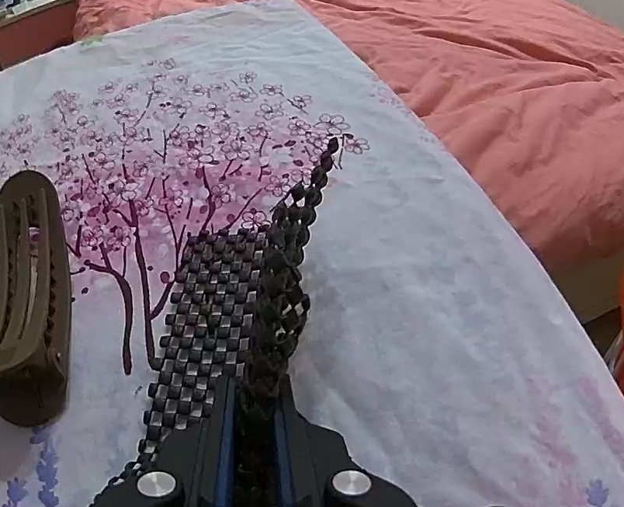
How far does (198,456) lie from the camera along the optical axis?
0.265 feet

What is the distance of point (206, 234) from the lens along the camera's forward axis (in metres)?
0.16

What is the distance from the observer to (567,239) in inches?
21.42

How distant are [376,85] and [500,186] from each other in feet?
1.24

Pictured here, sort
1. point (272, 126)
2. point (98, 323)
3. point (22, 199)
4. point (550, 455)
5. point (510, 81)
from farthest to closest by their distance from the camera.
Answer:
point (510, 81)
point (272, 126)
point (22, 199)
point (98, 323)
point (550, 455)

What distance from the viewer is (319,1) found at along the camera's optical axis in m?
1.08

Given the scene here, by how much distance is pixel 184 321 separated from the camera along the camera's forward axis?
13.9cm

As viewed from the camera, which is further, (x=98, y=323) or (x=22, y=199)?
(x=22, y=199)

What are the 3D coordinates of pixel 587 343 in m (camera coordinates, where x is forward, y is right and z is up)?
(0.133, 0.089, -0.027)

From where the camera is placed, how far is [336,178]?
18.9 centimetres

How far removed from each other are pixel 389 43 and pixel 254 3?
59.4 centimetres

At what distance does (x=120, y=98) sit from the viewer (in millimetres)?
249

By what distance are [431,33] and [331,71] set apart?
0.80m

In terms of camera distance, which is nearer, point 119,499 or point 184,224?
point 119,499

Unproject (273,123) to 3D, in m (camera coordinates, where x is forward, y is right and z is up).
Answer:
(0.219, -0.017, 0.061)

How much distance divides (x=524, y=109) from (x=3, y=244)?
0.72 meters

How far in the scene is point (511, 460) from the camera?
11.1 centimetres
